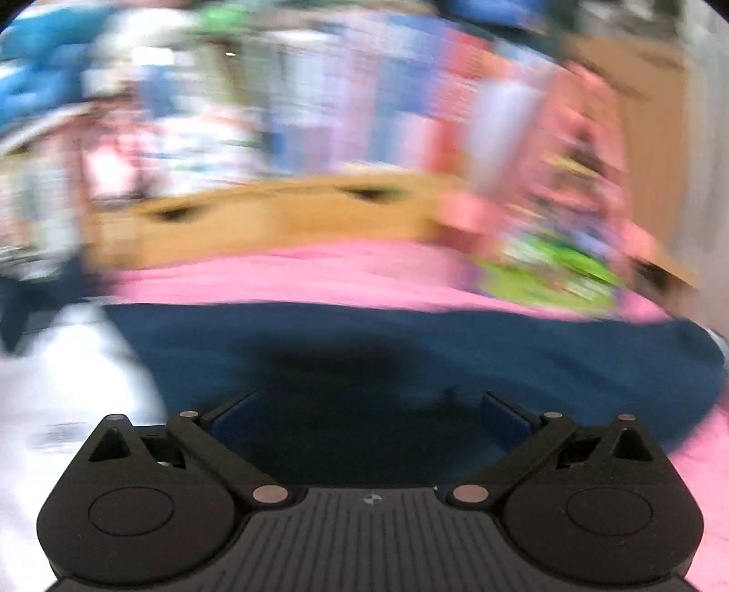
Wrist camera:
### Camera distance of the surface at (413,204)? Answer in centimetres.
About 39.7 centimetres

### Is the surface at (375,265) less than 20 centimetres from the camera?
No

### Is the surface at (482,567) further back in the scene than the surface at (322,127)?
No

### If I'm looking through this camera, how far away is the surface at (503,141)? Answer in centimetres.
About 34.7 centimetres

### Tell me if the surface at (86,218) is beyond 75 centimetres from the camera.
No

### How far would I have to move to get from the surface at (503,141) to the surface at (86,218) in a straight line? Answer in centimetres.
About 51.9 centimetres

